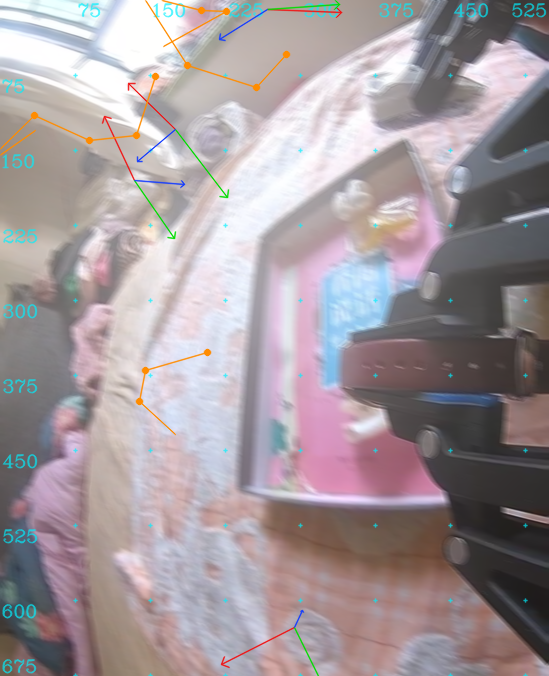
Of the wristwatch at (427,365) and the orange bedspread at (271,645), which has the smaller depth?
The wristwatch.
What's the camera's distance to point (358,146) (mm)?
375 millimetres.
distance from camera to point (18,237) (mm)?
1842 millimetres.
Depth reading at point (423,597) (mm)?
169 millimetres.
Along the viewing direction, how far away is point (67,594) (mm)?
864 millimetres.
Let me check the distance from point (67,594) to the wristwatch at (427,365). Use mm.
1489 millimetres.
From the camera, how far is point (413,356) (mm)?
89 millimetres.
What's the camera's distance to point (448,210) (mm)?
258 millimetres.
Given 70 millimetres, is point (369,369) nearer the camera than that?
Nope.
